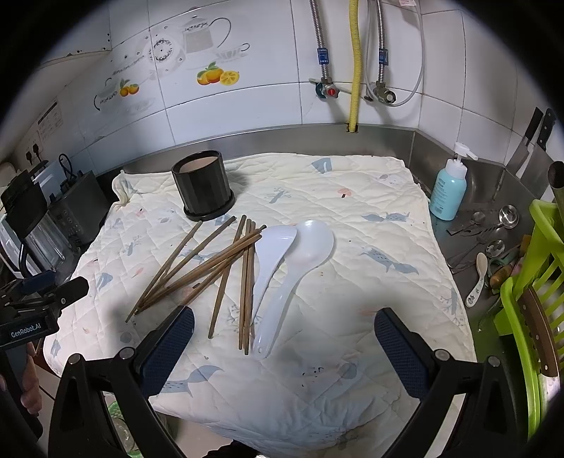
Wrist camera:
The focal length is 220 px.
**Question:** How much distance separates the camera from point (x=256, y=280)?
**Answer:** 11.6 inches

**Question:** How far is point (x=280, y=365) from me, looking through this camera?
**Answer:** 8.2 inches

**Question:** Say the depth of point (x=173, y=385).
**Answer:** 7.6 inches

**Question:** what is distance of point (x=407, y=159) to the camera
**Answer:** 19.6 inches

**Question:** What distance separates point (x=407, y=159) from point (x=348, y=303)?
**Answer:** 18.6 inches

**Question:** the camera and point (x=227, y=322) less than 6 inches apart?
**Answer:** no

**Question:** Who's farther from the camera here, point (x=115, y=230) or point (x=348, y=303)?
**Answer:** point (x=115, y=230)

**Question:** need distance point (x=115, y=230) to point (x=227, y=322)
**Answer:** 16.4 inches

